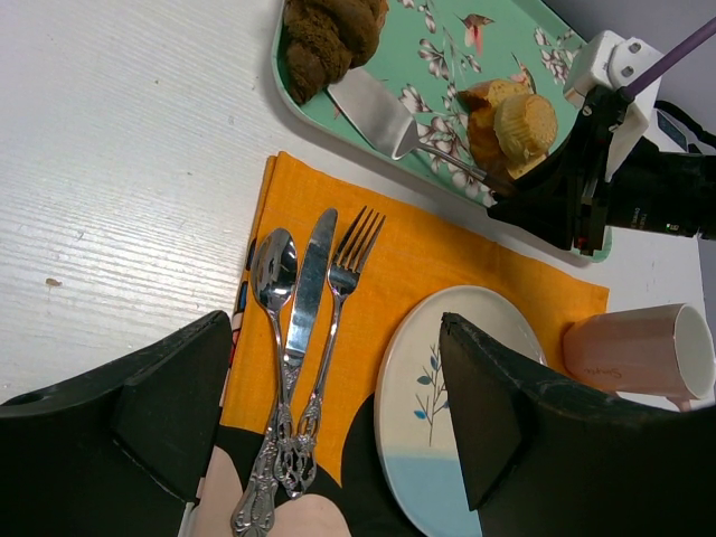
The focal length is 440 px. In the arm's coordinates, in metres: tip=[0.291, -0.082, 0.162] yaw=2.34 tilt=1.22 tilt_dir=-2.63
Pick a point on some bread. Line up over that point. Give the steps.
Bread: at (526, 118)
Where the gripper would land: (205, 350)
Error right in the picture ≈ 0.239 m
Error up in the picture ≈ 0.210 m
Picture right, in the arm's axes = (cos(yaw), sin(yaw)) = (cos(2.34), sin(2.34)) = (-0.696, 0.718)
Picture up, in the arm's axes = (-sin(yaw), cos(yaw)) = (-0.718, -0.696)
Move = error right × picture right + error up × picture up = 0.239 × (-0.696, 0.718) + 0.210 × (-0.718, -0.696) = (-0.317, 0.025) m
Goal = tip + move = (0.291, -0.082) + (-0.317, 0.025) = (-0.026, -0.057) m
Distance to move = √((-0.317)² + 0.025²) = 0.318 m
Lined up to begin with (within 0.02 m)? 0.318 ≥ 0.02, so no
